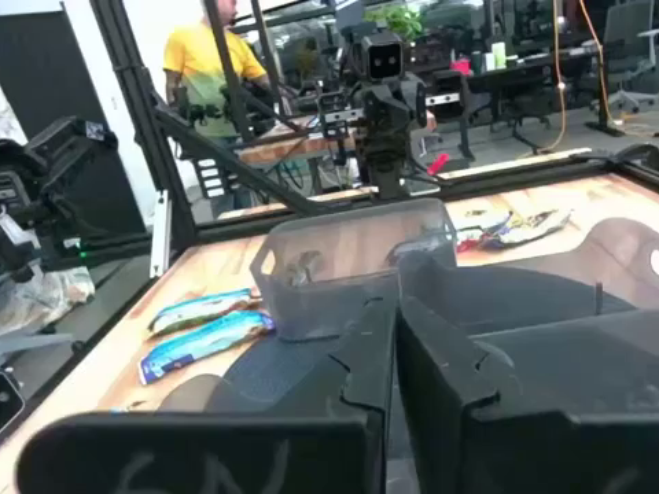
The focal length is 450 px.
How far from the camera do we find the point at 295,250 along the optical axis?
53.2cm

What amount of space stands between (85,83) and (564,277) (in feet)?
10.880

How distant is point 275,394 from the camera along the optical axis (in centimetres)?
37.2

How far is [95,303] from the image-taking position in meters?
2.912

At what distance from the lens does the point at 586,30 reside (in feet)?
13.415

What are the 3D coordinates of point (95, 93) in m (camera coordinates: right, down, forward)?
(-1.529, -1.004, 3.019)

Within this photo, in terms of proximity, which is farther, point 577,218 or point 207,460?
point 577,218

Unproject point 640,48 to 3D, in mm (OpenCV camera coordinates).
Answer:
(3258, -2079, 4434)

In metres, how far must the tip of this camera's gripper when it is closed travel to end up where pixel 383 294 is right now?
0.296

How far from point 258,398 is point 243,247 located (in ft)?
1.290

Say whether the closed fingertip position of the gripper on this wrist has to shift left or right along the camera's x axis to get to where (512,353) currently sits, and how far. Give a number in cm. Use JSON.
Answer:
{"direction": "right", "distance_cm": 8.6}

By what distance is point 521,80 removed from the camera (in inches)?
162.74

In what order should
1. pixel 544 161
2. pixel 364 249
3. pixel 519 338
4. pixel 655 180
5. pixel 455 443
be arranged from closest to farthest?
pixel 455 443
pixel 519 338
pixel 364 249
pixel 655 180
pixel 544 161

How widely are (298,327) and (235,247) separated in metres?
0.344

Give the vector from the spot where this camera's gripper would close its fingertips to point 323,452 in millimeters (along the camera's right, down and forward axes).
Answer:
(-18, -2, -74)

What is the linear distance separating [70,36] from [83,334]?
1.874 metres

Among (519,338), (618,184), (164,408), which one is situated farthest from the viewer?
(618,184)

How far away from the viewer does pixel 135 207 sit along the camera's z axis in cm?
330.3

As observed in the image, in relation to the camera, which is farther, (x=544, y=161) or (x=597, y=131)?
(x=597, y=131)

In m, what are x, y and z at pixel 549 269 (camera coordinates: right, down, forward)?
(0.235, 0.024, 0.462)

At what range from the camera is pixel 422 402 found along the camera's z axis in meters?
0.080

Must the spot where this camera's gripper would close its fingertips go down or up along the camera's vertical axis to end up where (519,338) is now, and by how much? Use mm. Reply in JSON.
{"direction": "down", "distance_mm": 33}

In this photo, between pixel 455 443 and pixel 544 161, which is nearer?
pixel 455 443

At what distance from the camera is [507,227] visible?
56.8 cm

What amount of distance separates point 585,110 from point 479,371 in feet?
19.314

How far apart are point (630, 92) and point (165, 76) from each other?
4.776 metres

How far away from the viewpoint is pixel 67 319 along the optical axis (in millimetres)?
2766
